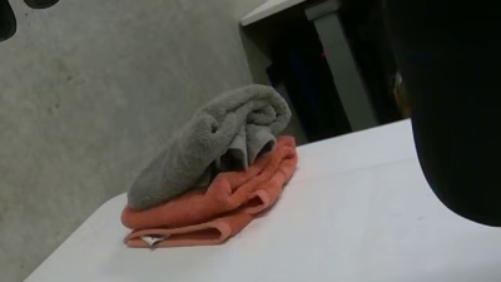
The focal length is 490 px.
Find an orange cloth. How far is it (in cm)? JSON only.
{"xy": [202, 217], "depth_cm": 60.6}
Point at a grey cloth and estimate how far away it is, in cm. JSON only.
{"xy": [238, 125], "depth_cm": 59.4}
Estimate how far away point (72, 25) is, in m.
1.019
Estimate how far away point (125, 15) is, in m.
1.189
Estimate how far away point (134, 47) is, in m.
1.189
